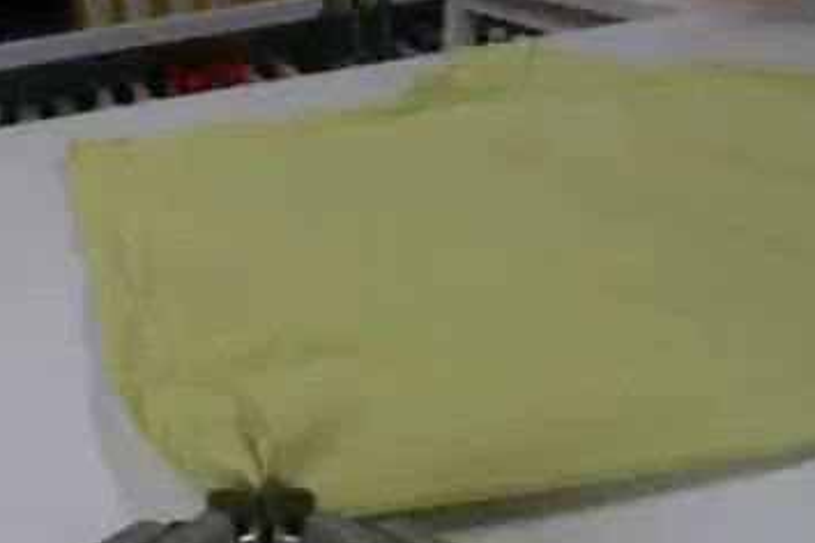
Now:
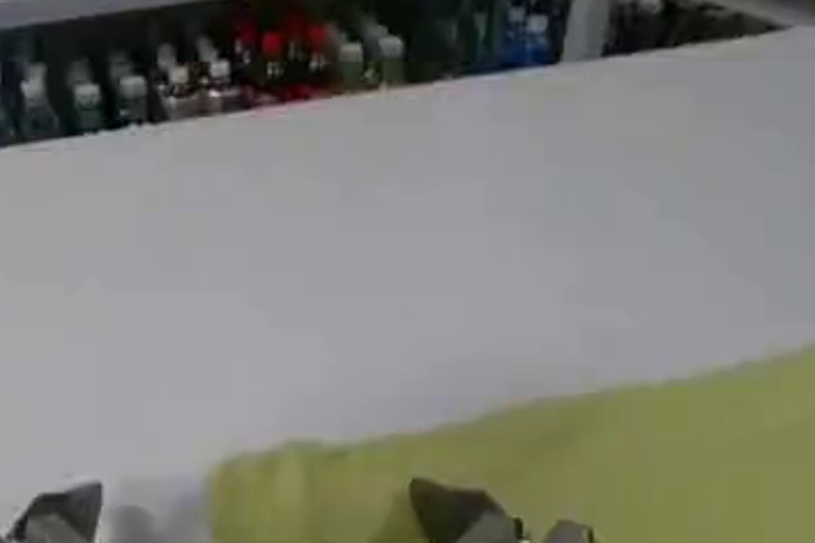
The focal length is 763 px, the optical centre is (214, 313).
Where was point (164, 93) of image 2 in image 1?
hidden
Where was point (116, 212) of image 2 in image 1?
[41, 166]
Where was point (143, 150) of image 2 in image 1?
[64, 131]
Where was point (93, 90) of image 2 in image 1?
hidden
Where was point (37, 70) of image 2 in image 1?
out of view
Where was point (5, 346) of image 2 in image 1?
out of view
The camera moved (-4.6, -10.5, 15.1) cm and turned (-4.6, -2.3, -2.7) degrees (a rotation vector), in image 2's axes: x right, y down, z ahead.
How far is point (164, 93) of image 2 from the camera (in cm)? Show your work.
Match in image 1: hidden, so can't triangulate
Depth ≈ 121.0 cm
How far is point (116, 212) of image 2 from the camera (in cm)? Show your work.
Match in image 1: (41, 166)
Lens distortion: small
Corrected for the turn = (41, 166) rotated by (4.6, 2.3, 2.7) degrees = (79, 95)
Shift in y = 95 - 212 = -117 px
Pixels from centre = 95 - 313 = -218 px
Depth = (focal length · move down - pixels from centre · move ahead) / shift = (763 · (-10.5) - (-218) · 15.1) / (-117) = (-8011.5 - (-3291.8)) / (-117) = -4719.7 / (-117) = 40.3 cm
